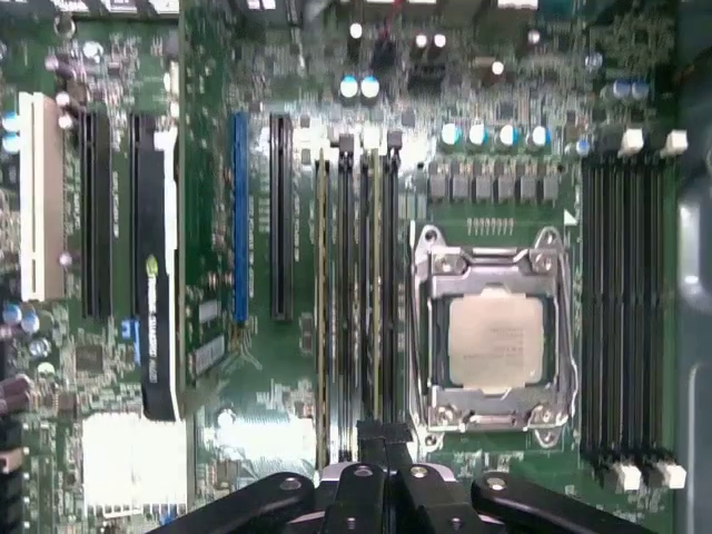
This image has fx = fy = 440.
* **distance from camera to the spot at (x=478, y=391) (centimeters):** 19.9
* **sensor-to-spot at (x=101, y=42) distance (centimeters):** 19.5
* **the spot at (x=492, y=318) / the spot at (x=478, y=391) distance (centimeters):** 3.3
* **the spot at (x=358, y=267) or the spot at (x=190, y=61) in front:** spot at (x=190, y=61)
